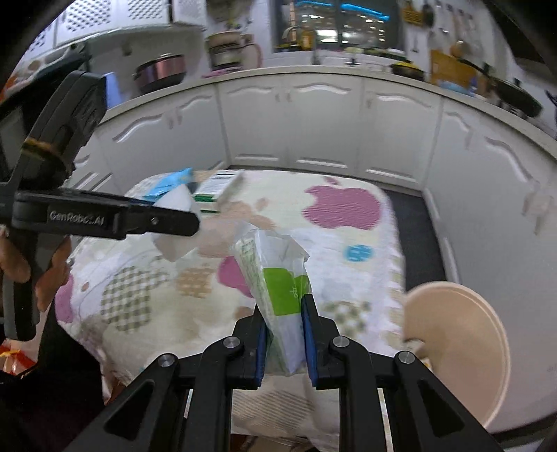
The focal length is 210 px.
How far away does the spot at (328, 305) sit from the point where this was shot? Use a full sentence. Measured from the camera, the spot at (328, 305) is 8.1in away.
What is the distance between the spot at (339, 360) and the spot at (249, 324), measured point to point? Use a full sentence. Measured in 3D, the distance from the spot at (339, 360) to the spot at (249, 324) is 1.6in.
Measure the spot at (361, 159) to the spot at (353, 298), straight line. Use a full sentence. The spot at (361, 159) and the spot at (353, 298) are 48.1in apart.
Looking from the camera, how much further away is the spot at (361, 159) than the spot at (339, 360)? Use a full sentence. The camera's distance to the spot at (361, 159) is greater than its distance to the spot at (339, 360) by 43.8in.
Can you estimate how far the spot at (328, 305) is from the spot at (439, 122)? Use a full sentence. The 3D distance between the spot at (439, 122) and the spot at (328, 305) comes to 50.2in.
